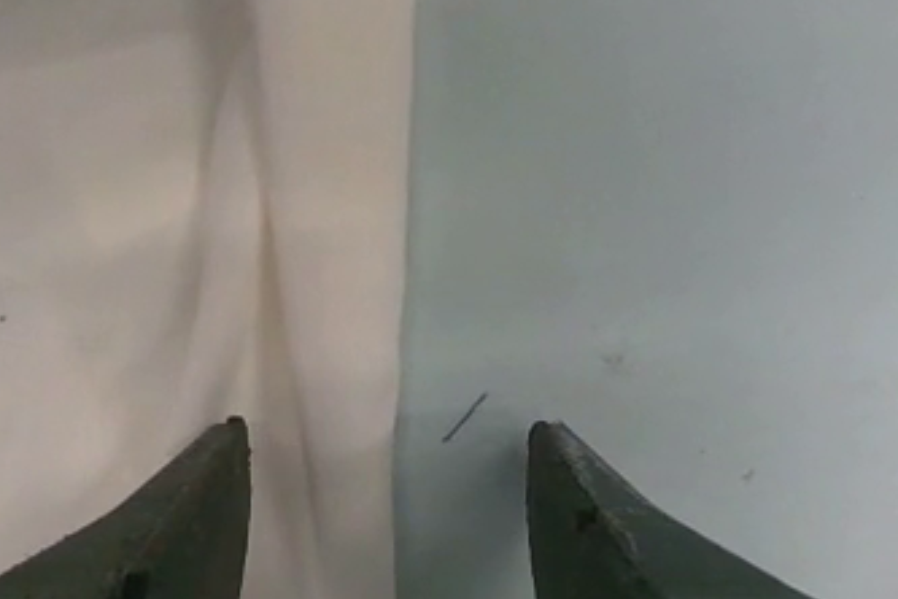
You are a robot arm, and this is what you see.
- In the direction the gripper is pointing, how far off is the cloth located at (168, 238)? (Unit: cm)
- The cloth located at (168, 238) is 2.3 centimeters ahead.
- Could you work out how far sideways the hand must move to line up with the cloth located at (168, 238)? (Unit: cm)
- Should be 3.1 centimeters left.
